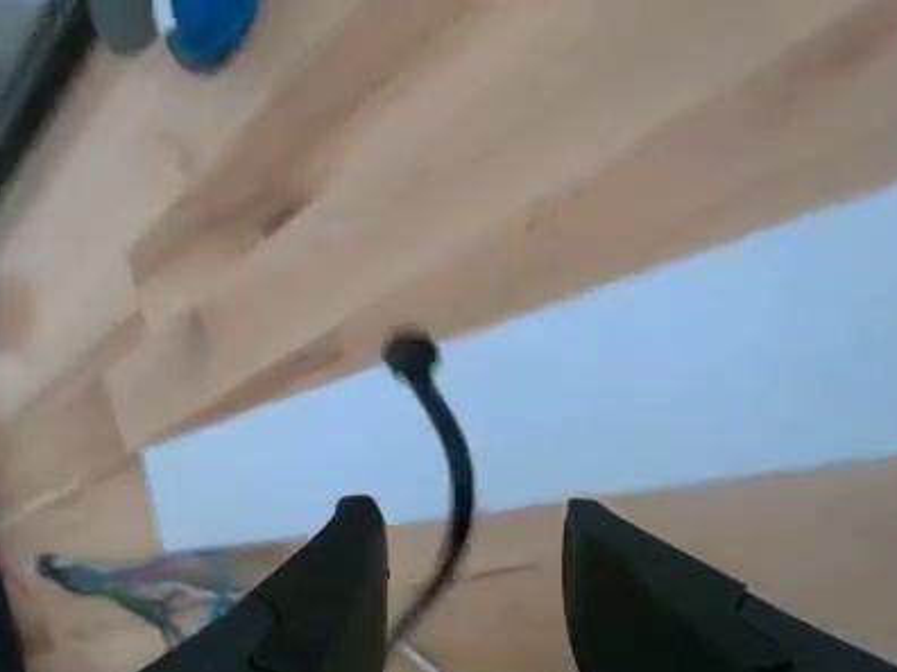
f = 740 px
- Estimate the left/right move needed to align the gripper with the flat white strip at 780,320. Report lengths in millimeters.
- 70 millimeters to the right
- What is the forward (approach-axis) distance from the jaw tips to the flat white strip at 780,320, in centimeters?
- 6.2 centimeters
